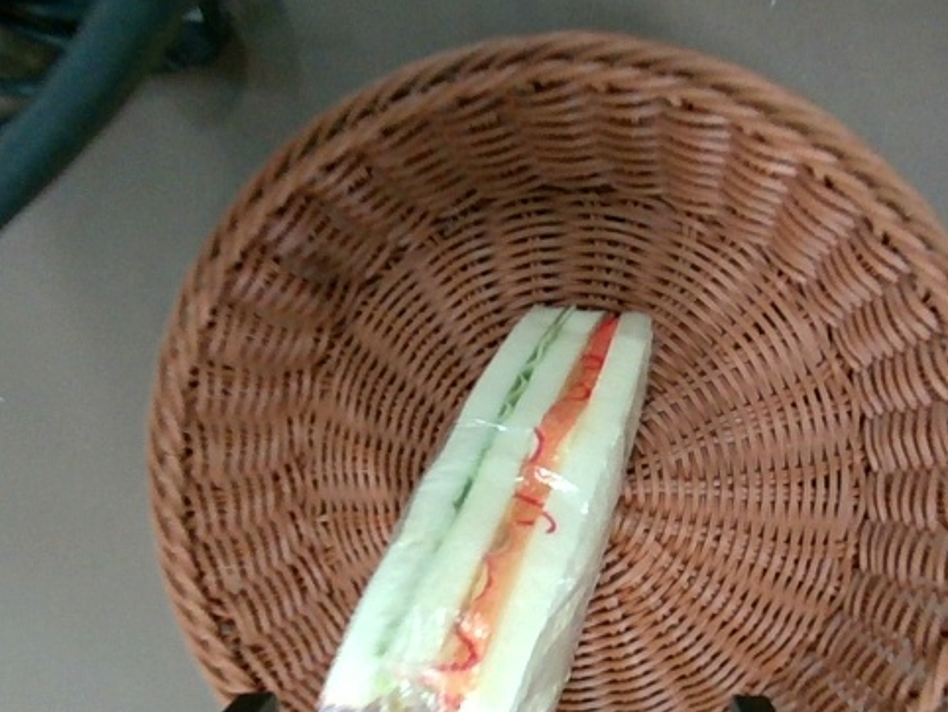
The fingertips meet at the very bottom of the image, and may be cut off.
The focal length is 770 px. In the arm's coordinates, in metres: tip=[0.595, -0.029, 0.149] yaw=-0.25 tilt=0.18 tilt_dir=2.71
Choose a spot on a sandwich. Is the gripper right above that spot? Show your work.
Sandwich: pixel (496, 541)
Spot straight below the gripper: (550, 632)
Offset right in the image ≈ -0.016 m
Offset up in the image ≈ 0.024 m
Image right, in the arm's axes = (cos(yaw), sin(yaw)) = (cos(-0.25), sin(-0.25)) = (0.969, -0.247)
Image up, in the arm's axes = (-sin(yaw), cos(yaw)) = (0.247, 0.969)
Move = offset right * image right + offset up * image up = -0.016 * (0.969, -0.247) + 0.024 * (0.247, 0.969) = (-0.010, 0.027) m
New position = tip + move = (0.595, -0.029) + (-0.010, 0.027) = (0.585, -0.002) m
Length of the move = sqrt((-0.010)^2 + 0.027^2) = 0.029 m
Lined up (within 0.02 m)? 0.029 >= 0.02, so no
